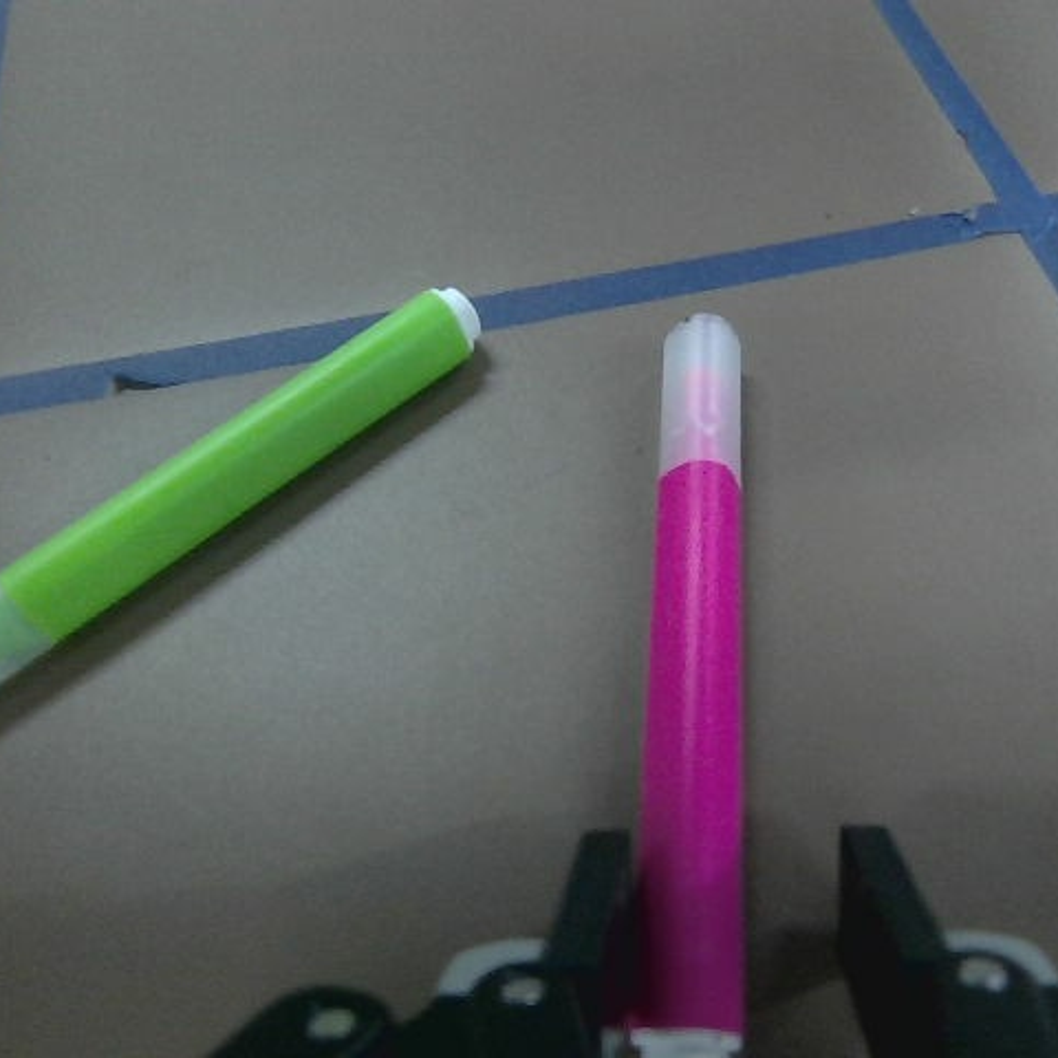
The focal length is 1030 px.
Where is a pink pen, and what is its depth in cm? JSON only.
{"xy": [691, 794], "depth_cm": 14.9}
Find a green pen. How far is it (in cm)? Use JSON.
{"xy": [168, 512], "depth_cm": 17.9}
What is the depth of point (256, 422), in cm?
18.7
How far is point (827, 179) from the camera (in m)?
0.244
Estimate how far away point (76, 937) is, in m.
0.155
